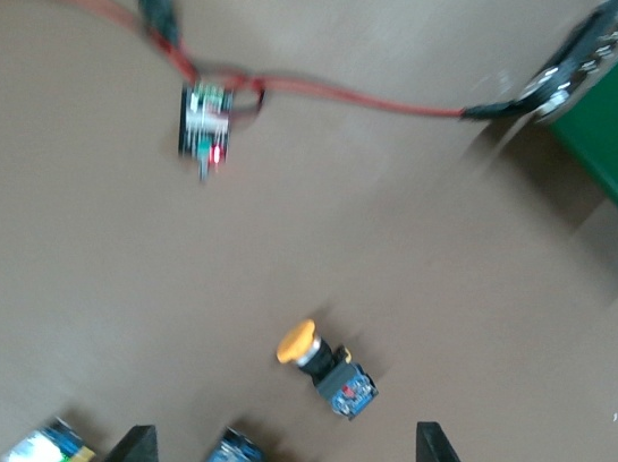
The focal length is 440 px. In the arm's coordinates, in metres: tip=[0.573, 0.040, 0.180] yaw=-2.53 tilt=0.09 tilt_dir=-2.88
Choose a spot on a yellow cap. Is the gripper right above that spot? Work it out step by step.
Yellow cap: pixel (295, 347)
Going straight down, the gripper lands at: (286, 317)
Offset right in the image ≈ 0.006 m
Offset up in the image ≈ -0.016 m
Image right, in the arm's axes = (cos(yaw), sin(yaw)) = (cos(-2.53), sin(-2.53)) = (-0.819, -0.574)
Image up, in the arm's axes = (-sin(yaw), cos(yaw)) = (0.574, -0.819)
Move = offset right · image right + offset up · image up = 0.006 · (-0.819, -0.574) + (-0.016) · (0.574, -0.819) = (-0.014, 0.010) m
Target = tip + move = (0.573, 0.040) + (-0.014, 0.010) = (0.559, 0.050) m
Length of the move = √((-0.014)² + 0.010²) = 0.017 m
Lined up (within 0.02 m)? 0.017 < 0.02, so yes
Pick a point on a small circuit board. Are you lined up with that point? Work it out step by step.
Small circuit board: pixel (206, 103)
Going straight down, the gripper lands at: (286, 317)
Offset right in the image ≈ -0.053 m
Offset up in the image ≈ 0.164 m
Image right, in the arm's axes = (cos(yaw), sin(yaw)) = (cos(-2.53), sin(-2.53)) = (-0.819, -0.574)
Image up, in the arm's axes = (-sin(yaw), cos(yaw)) = (0.574, -0.819)
Move = offset right · image right + offset up · image up = -0.053 · (-0.819, -0.574) + 0.164 · (0.574, -0.819) = (0.138, -0.104) m
Target = tip + move = (0.573, 0.040) + (0.138, -0.104) = (0.711, -0.064) m
Length of the move = √(0.138² + (-0.104)²) = 0.173 m
Lined up (within 0.02 m)? 0.173 ≥ 0.02, so no
